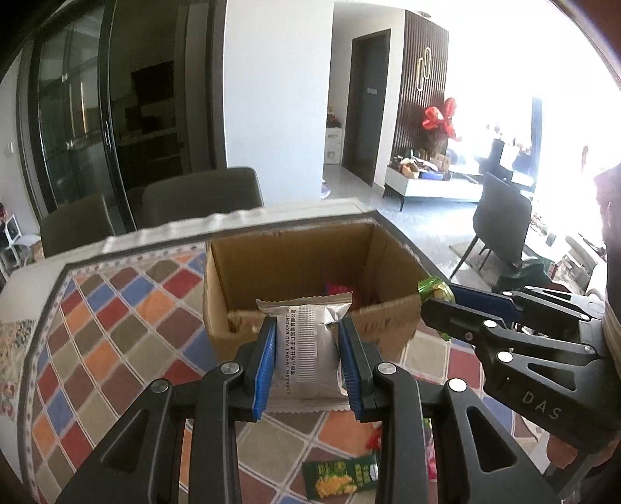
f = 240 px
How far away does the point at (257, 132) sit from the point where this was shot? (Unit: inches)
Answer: 46in
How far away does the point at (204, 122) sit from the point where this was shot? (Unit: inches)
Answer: 45in
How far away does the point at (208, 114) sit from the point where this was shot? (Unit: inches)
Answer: 43in
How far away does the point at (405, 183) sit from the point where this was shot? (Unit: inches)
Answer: 85in
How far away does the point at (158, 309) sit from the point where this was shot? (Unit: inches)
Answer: 15in
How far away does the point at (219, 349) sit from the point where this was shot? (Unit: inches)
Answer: 7in
